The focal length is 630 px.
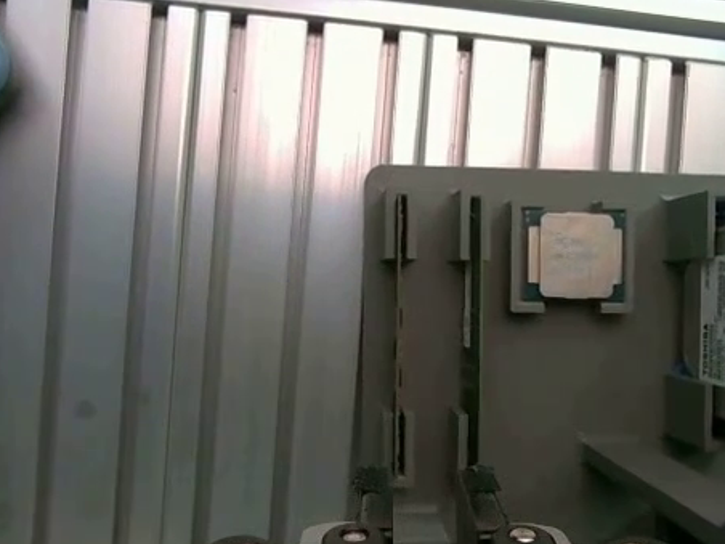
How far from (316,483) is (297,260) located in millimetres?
116

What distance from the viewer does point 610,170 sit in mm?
338

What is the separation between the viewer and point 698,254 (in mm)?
300

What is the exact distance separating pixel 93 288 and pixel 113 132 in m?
0.08

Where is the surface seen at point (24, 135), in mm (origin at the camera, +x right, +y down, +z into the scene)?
(-170, -69, 326)

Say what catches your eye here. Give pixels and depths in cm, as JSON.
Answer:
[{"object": "CPU", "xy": [573, 255], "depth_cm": 31.5}]

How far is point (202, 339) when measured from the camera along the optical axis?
32.7 centimetres

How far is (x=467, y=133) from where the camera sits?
0.34m

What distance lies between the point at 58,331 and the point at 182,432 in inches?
3.16

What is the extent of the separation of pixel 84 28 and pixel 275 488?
258mm

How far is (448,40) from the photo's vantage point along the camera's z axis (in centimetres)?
33.8

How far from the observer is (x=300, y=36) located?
33.6cm

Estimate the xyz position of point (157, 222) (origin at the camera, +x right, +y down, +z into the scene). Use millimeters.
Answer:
(-104, -25, 328)

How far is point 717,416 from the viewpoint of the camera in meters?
0.29

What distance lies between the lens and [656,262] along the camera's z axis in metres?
0.33
